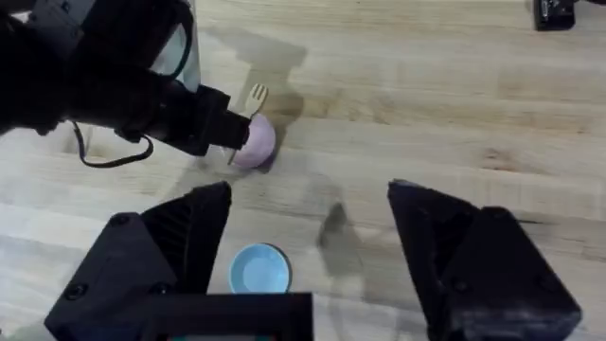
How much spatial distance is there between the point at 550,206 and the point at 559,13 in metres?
0.237

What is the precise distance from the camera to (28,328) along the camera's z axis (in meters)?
0.492

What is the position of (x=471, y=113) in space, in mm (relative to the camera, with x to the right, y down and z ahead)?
(208, -66, 439)

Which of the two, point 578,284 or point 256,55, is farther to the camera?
point 256,55

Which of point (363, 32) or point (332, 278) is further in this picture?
point (363, 32)

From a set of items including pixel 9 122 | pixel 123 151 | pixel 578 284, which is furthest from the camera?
pixel 123 151

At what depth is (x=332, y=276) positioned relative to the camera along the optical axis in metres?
0.432

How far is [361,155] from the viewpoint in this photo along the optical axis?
1.488 ft

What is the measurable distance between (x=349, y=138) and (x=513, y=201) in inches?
8.27

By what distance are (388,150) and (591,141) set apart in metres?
0.234

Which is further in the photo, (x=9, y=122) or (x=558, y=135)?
(x=558, y=135)

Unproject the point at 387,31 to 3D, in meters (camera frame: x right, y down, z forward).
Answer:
(0.112, -0.185, 0.480)

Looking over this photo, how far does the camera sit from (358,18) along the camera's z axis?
1.614 feet

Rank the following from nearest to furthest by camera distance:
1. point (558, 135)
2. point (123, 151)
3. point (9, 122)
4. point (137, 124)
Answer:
point (9, 122), point (137, 124), point (558, 135), point (123, 151)

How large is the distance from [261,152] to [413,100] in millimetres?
212

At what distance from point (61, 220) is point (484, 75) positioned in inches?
24.83

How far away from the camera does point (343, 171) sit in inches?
17.88

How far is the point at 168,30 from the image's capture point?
26.6 centimetres

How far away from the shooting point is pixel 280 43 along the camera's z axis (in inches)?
19.93

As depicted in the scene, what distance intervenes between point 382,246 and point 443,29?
300mm

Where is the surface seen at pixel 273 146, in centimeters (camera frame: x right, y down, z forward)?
(-4.6, -2.6, 46.9)

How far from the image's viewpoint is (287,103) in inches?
19.15

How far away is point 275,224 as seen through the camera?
45.7 centimetres
